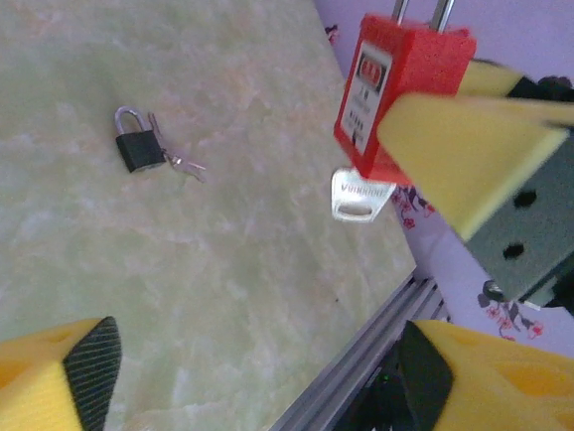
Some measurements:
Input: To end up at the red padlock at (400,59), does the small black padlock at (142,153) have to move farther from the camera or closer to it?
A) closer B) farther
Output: A) closer
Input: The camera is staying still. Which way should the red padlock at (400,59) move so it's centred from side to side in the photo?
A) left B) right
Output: A) left
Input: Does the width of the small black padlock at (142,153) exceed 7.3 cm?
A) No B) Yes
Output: A) No
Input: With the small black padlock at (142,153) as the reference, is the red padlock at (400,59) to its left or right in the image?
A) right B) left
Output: A) right
